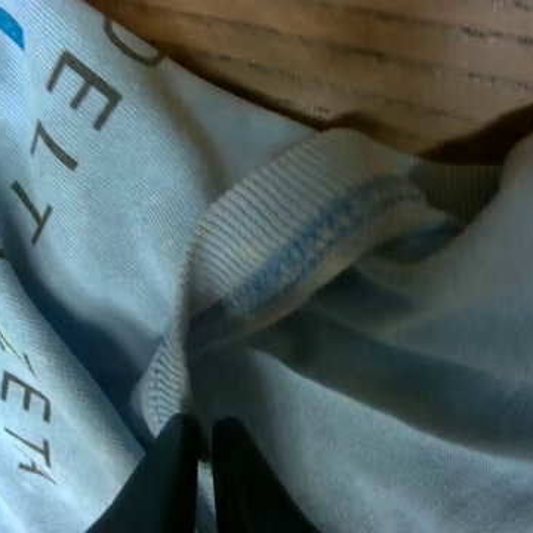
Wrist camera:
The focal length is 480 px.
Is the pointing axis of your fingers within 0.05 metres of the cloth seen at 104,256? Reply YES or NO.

YES

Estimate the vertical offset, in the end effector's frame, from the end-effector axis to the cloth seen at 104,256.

up: 0.027 metres

